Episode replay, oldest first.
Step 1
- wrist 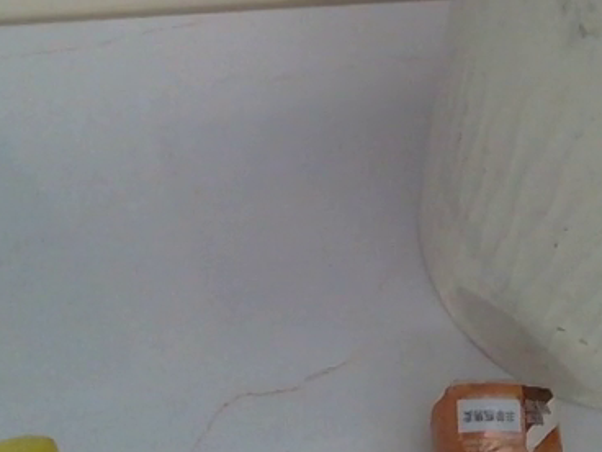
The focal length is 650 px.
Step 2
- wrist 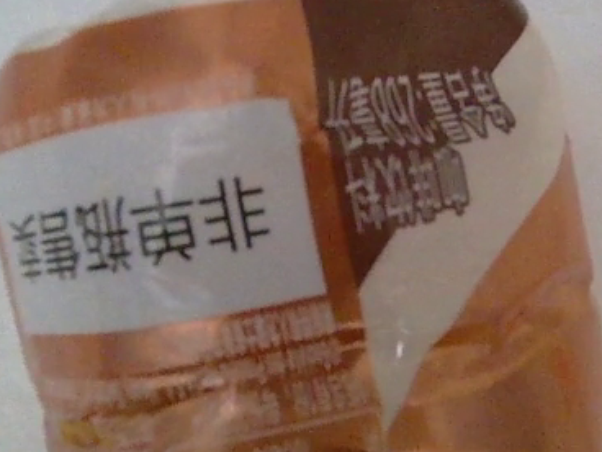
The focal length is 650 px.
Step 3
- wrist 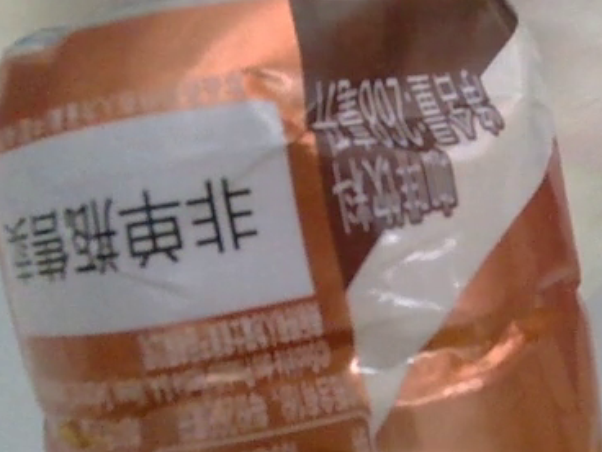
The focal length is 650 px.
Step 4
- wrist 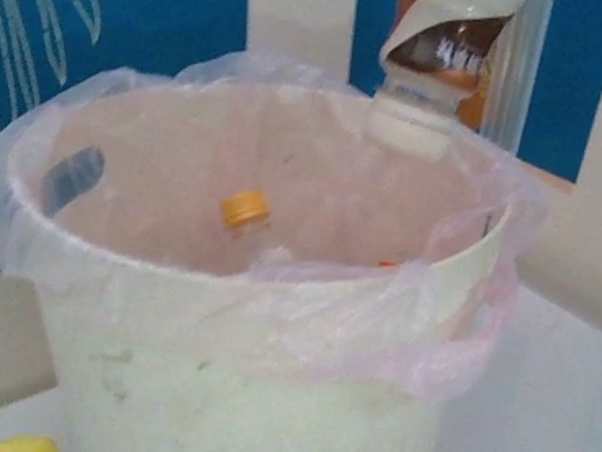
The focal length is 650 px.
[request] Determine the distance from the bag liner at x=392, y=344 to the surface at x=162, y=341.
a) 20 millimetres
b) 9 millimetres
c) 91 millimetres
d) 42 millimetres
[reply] c
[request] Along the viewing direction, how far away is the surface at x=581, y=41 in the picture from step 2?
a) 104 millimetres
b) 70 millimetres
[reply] a
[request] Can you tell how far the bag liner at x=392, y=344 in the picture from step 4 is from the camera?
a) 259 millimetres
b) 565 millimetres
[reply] a
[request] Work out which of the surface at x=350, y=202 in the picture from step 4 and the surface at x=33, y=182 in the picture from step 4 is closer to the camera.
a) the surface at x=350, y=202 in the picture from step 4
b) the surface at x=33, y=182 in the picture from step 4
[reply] b
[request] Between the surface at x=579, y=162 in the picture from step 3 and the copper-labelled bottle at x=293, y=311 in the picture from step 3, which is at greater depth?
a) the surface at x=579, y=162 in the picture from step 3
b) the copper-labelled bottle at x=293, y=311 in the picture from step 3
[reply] a
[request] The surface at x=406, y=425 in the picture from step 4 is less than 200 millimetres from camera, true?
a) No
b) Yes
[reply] a
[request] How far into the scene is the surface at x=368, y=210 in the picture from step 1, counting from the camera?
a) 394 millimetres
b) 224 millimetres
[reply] a
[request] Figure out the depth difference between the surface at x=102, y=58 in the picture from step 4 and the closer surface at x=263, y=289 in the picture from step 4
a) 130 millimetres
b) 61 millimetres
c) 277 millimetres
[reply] c
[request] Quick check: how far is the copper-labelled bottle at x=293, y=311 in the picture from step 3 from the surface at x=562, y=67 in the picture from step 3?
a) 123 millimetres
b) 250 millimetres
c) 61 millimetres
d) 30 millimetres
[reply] a
